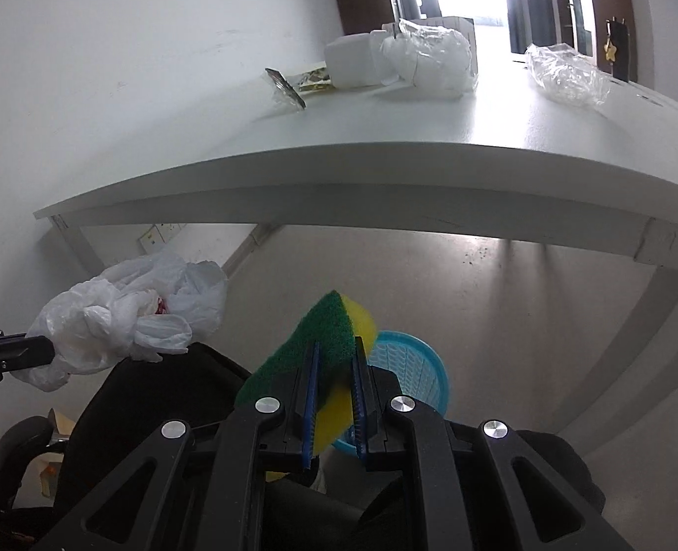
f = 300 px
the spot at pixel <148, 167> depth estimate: 0.216 m
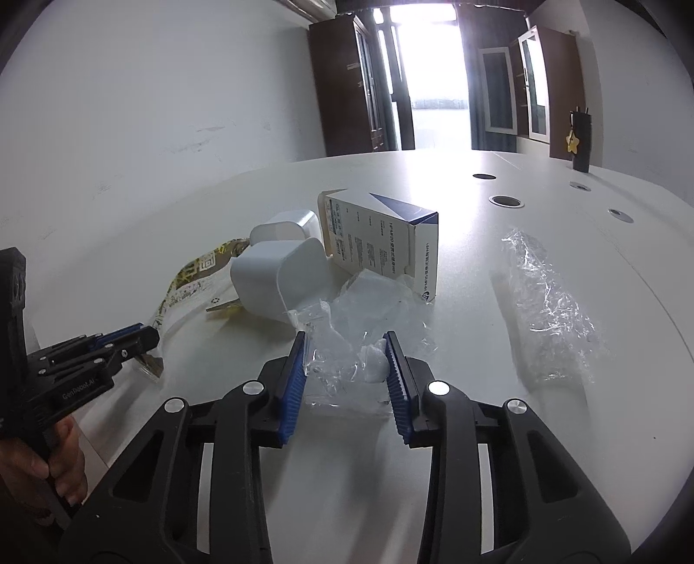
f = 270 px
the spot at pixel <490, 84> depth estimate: 2.089 m
